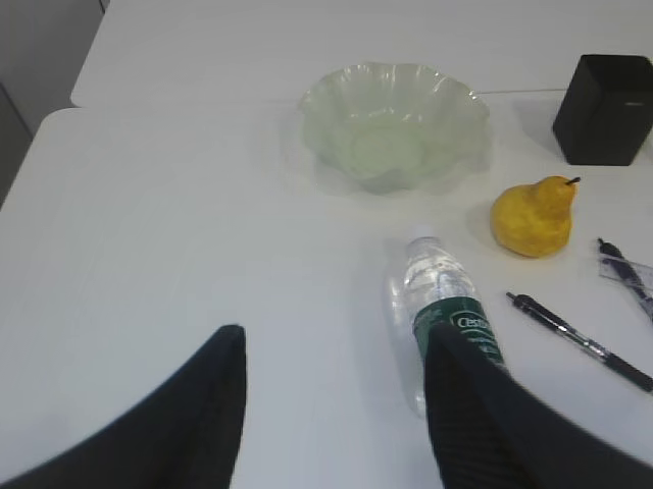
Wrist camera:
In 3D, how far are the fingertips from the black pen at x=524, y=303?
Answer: 38.2 cm
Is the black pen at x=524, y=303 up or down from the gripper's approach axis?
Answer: Down
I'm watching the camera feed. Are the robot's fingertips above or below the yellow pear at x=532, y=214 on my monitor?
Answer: Below
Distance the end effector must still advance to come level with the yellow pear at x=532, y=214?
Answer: 33.8 cm
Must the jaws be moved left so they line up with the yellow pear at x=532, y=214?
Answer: Nope
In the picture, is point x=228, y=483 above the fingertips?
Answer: Nope
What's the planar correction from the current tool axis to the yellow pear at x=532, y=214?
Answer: 18.4 cm right; 8.2 cm down
